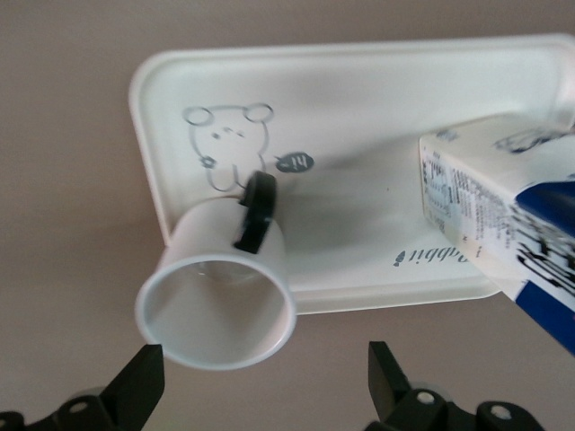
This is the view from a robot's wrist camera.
In camera coordinates, the cup @ (x=220, y=301) has a depth of 28 cm.
In this image, the cup @ (x=220, y=301) sits on the gripper's left.
